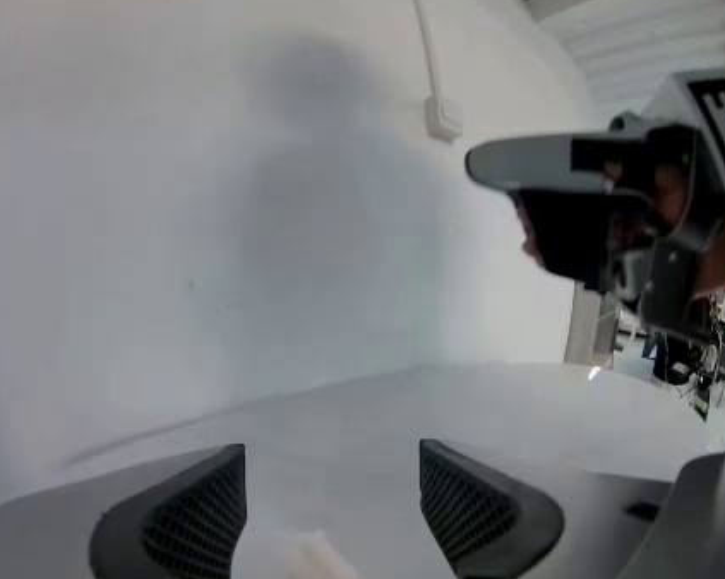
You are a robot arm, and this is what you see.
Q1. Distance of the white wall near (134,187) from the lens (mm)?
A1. 273 mm

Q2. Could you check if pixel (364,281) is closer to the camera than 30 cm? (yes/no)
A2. no

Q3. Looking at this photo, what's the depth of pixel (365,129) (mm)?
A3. 451 mm

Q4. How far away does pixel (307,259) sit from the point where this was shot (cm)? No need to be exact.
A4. 41 cm

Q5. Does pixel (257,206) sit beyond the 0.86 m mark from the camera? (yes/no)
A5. no

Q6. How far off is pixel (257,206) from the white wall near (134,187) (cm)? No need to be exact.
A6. 18 cm

